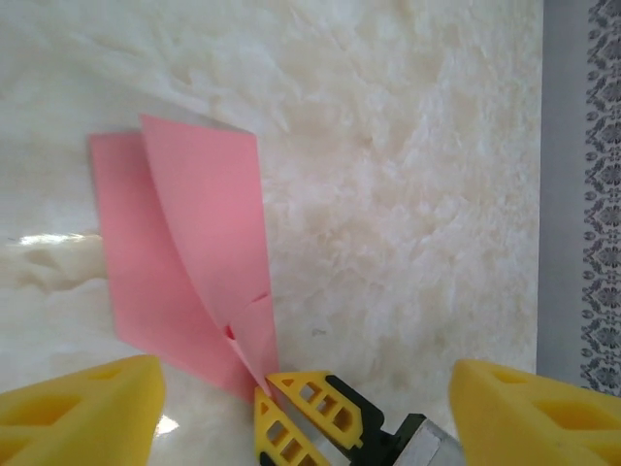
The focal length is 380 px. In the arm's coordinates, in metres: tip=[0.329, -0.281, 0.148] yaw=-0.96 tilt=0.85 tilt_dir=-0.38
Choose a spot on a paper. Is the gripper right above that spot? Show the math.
Paper: at (178, 184)
Going straight down, the gripper lands at: (124, 296)
Gap right in the image ≈ 0.027 m
Gap up in the image ≈ 0.058 m
Image right, in the arm's axes = (cos(yaw), sin(yaw)) = (cos(-0.96), sin(-0.96)) = (0.574, -0.819)
Image up, in the arm's axes = (-sin(yaw), cos(yaw)) = (0.819, 0.574)
Move = gap right * image right + gap up * image up = 0.027 * (0.574, -0.819) + 0.058 * (0.819, 0.574) = (0.063, 0.011) m
New position = tip + move = (0.329, -0.281) + (0.063, 0.011) = (0.392, -0.270) m
Distance to move = sqrt(0.063^2 + 0.011^2) = 0.064 m
Lined up (within 0.02 m)? 0.064 >= 0.02, so no
